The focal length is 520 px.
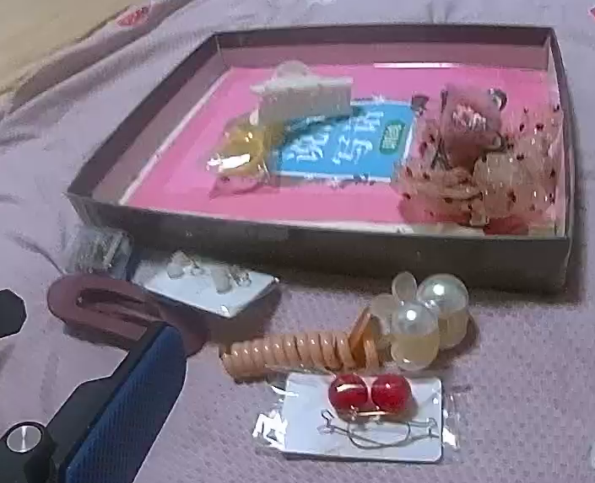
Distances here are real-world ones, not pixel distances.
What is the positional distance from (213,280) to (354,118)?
163mm

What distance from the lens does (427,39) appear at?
387mm

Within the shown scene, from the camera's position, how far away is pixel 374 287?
26.5cm

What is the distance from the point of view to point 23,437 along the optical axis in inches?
2.95

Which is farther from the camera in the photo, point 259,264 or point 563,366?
point 259,264

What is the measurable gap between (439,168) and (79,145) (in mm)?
325

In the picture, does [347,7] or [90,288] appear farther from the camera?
[347,7]

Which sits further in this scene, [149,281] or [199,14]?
[199,14]

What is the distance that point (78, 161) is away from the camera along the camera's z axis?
16.63 inches

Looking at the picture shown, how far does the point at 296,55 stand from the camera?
0.44 m

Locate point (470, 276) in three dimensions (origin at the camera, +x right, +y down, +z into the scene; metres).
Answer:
(0.083, 0.018, 0.241)

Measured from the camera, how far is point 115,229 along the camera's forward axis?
0.32 metres

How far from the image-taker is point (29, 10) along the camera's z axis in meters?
0.95

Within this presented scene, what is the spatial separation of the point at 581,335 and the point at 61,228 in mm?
347

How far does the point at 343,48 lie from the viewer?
41.9 centimetres

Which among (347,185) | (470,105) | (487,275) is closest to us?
(487,275)

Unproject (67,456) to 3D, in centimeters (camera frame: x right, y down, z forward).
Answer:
(-3.9, 3.5, 7.4)

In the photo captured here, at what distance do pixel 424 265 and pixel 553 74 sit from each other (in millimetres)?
197

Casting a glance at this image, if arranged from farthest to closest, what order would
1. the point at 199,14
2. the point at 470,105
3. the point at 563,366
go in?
1. the point at 199,14
2. the point at 470,105
3. the point at 563,366

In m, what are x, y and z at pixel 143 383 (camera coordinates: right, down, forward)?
(-0.032, 0.029, 0.099)

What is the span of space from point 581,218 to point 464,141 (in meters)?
0.08

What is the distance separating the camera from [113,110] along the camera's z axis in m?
0.46

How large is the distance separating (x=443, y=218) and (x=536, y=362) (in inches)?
3.90
